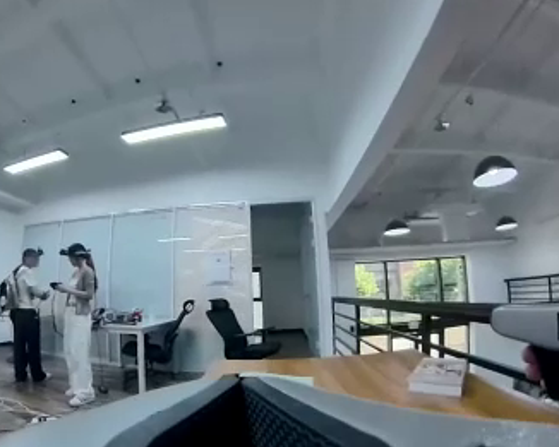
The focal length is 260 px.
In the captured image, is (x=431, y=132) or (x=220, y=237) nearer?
(x=220, y=237)

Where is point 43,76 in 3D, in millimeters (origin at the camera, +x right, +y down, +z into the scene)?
(-2840, -1972, 2251)

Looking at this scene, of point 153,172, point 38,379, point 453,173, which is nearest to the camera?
point 38,379

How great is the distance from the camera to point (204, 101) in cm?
335.3

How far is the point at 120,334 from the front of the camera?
122.68 inches

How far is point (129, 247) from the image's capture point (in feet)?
11.336

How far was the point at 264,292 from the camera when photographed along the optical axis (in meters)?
6.402

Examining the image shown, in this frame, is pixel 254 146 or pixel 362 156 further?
pixel 254 146

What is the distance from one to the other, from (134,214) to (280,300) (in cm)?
414.0

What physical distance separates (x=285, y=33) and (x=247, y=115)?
1.379m

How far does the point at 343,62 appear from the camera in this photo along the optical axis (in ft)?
7.942

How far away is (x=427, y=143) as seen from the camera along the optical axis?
4318mm

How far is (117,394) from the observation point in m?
2.013

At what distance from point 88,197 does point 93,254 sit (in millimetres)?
1019

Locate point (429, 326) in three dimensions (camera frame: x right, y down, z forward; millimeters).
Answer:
(853, 551, 1303)

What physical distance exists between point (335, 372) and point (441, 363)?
40.3cm

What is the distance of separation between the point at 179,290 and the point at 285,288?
3.547 meters

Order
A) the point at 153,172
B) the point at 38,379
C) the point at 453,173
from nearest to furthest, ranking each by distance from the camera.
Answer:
the point at 38,379
the point at 153,172
the point at 453,173

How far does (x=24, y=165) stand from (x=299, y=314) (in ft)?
20.596

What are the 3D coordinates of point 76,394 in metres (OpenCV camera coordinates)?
(-1.917, 1.634, 1.692)

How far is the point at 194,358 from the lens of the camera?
3097mm

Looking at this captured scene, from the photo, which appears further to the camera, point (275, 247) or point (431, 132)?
point (275, 247)

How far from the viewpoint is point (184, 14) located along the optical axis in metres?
2.145
